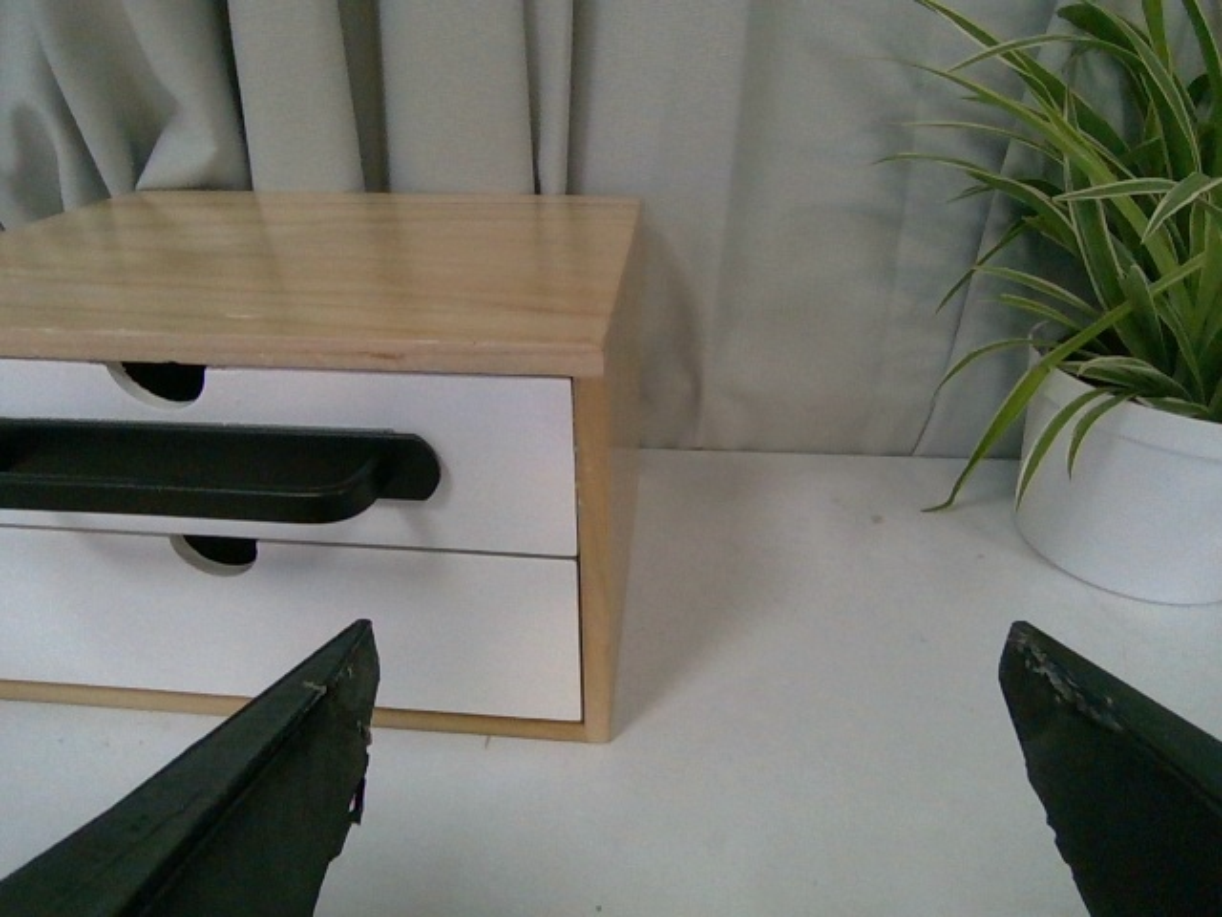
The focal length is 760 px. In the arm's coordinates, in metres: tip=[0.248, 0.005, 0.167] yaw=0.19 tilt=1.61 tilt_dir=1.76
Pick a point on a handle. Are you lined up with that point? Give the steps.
Handle: pixel (210, 472)
Spot straight below the gripper: below the picture
Offset right in the picture ≈ -0.155 m
Offset up in the picture ≈ 0.164 m
Picture right, in the arm's axes = (cos(yaw), sin(yaw)) = (cos(0.19), sin(0.19)) = (0.982, 0.189)
Picture up, in the arm's axes = (-sin(yaw), cos(yaw)) = (-0.189, 0.982)
Move = offset right · picture right + offset up · picture up = -0.155 · (0.982, 0.189) + 0.164 · (-0.189, 0.982) = (-0.183, 0.132) m
Goal = tip + move = (0.248, 0.005) + (-0.183, 0.132) = (0.065, 0.137) m
Length of the move = √((-0.183)² + 0.132²) = 0.226 m
Lined up (within 0.02 m)? 0.226 ≥ 0.02, so no
